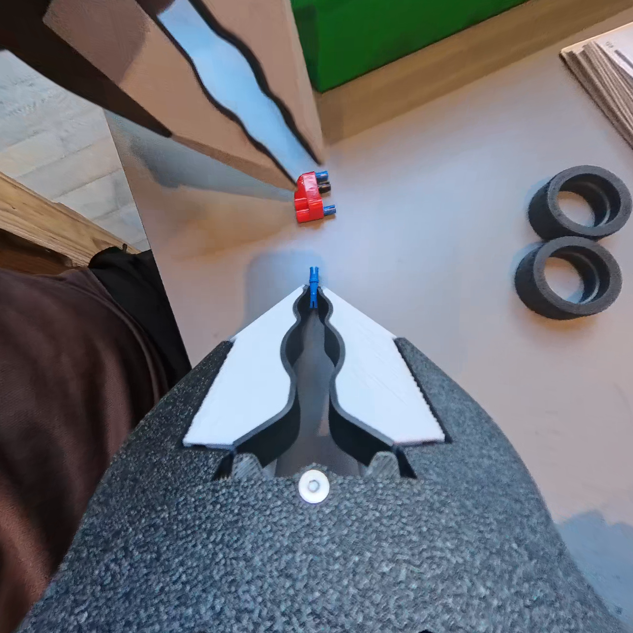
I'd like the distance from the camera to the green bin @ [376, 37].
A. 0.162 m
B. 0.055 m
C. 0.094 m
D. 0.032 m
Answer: A
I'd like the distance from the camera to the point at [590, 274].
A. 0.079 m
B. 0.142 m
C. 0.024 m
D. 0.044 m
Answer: B
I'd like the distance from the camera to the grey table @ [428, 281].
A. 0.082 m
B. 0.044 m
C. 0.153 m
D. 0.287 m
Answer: C
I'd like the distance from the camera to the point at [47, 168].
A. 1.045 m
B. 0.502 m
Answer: A
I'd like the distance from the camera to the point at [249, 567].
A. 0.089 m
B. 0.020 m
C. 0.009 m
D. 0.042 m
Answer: D
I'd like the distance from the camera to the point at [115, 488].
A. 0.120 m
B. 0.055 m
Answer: B
